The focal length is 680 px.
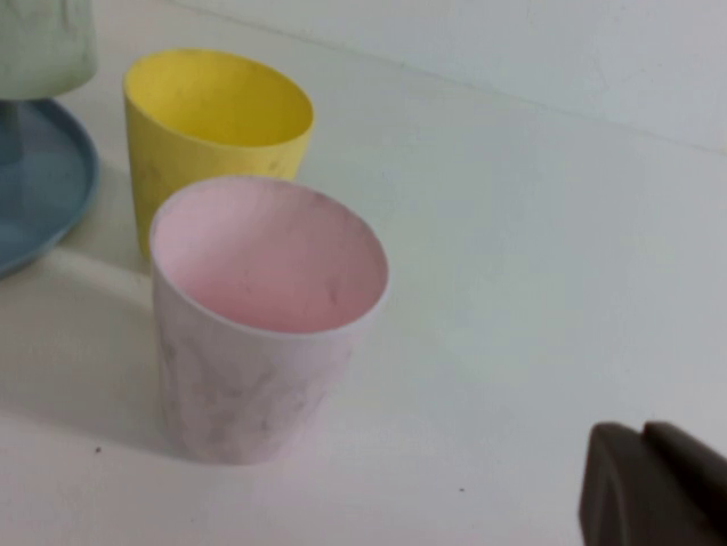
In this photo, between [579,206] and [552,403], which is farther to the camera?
[579,206]

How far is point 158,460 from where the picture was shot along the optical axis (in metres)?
0.238

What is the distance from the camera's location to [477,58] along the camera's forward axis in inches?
21.26

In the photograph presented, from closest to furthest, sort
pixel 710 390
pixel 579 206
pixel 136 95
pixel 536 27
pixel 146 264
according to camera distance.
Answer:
pixel 136 95, pixel 146 264, pixel 710 390, pixel 579 206, pixel 536 27

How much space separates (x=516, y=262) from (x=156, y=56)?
21.7cm

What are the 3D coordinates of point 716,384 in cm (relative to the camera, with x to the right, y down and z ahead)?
(18.1, 5.7, 35.7)

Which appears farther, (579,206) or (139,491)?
(579,206)

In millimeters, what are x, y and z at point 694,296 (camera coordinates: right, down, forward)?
(195, 14, 412)

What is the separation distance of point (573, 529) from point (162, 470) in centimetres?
15.6

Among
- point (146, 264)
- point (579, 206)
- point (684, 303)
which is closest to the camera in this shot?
point (146, 264)

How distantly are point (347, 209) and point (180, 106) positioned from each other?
11.0 centimetres

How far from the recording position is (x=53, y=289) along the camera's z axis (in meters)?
0.280

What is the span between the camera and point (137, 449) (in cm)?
23.9

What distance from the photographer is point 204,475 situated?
0.784 ft

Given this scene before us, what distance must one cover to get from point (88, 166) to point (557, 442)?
252mm

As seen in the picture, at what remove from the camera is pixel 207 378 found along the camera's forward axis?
202mm

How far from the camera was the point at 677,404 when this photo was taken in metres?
0.336

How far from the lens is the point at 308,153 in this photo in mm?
415

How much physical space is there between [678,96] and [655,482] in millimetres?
529

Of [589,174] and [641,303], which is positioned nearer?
[641,303]

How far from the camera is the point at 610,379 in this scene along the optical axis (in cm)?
33.6

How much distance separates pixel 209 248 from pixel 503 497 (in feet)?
0.483

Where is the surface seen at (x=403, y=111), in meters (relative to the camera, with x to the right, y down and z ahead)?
(0.028, -0.114, 0.487)
